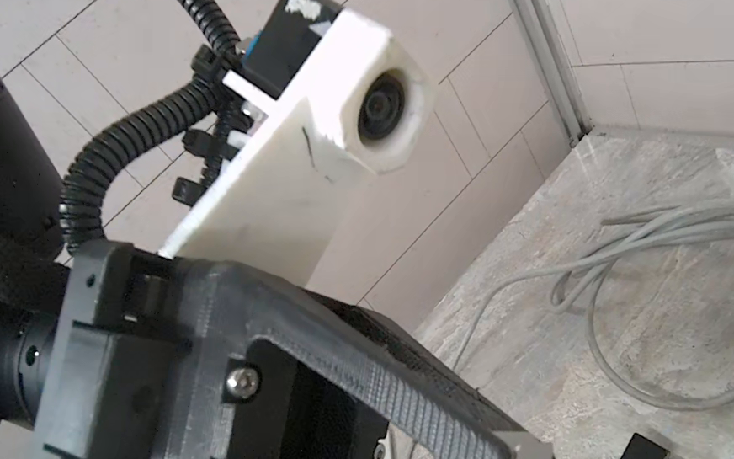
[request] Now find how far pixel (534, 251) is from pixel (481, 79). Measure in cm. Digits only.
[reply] 21.8
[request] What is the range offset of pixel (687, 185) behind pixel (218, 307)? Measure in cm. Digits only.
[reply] 44.6
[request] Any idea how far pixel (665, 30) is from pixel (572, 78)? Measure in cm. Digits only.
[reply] 16.5
